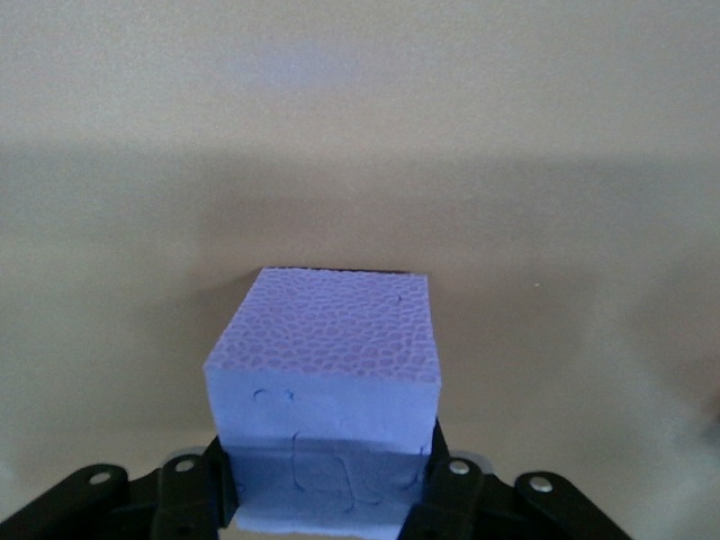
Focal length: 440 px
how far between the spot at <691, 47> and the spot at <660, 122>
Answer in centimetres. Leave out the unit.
2.4
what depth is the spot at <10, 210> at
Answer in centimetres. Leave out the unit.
15.1
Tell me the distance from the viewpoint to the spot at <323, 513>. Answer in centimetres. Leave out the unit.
12.0
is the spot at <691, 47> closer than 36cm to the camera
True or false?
True
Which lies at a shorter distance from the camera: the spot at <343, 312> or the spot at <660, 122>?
spot at <343, 312>
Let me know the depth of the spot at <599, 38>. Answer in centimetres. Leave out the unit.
14.2
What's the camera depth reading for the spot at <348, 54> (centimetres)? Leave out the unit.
13.9
